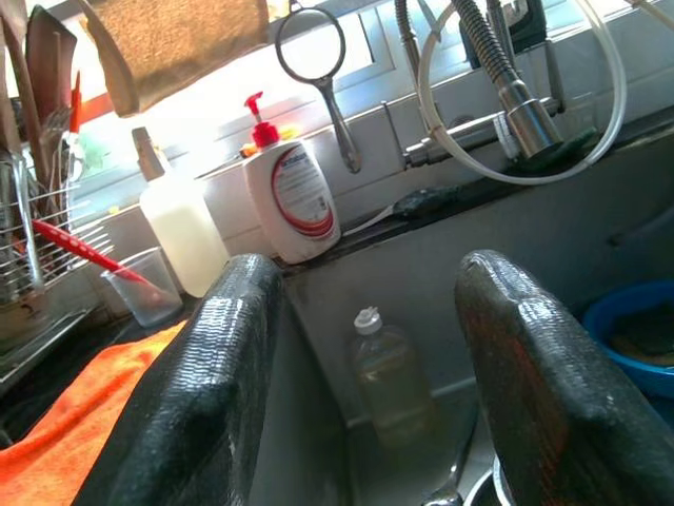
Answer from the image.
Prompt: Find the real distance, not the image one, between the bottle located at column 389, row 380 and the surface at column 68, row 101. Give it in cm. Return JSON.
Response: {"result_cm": 47.5}

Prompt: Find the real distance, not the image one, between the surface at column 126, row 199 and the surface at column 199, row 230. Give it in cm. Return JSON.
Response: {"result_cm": 18.7}

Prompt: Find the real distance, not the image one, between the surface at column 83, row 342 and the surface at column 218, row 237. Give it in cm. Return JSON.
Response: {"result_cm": 20.8}

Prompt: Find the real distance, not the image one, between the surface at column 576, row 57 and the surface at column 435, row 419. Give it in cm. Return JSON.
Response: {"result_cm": 45.1}

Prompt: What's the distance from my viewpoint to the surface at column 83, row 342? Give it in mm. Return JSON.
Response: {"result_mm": 506}

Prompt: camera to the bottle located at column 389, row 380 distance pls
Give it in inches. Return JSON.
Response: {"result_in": 18.1}

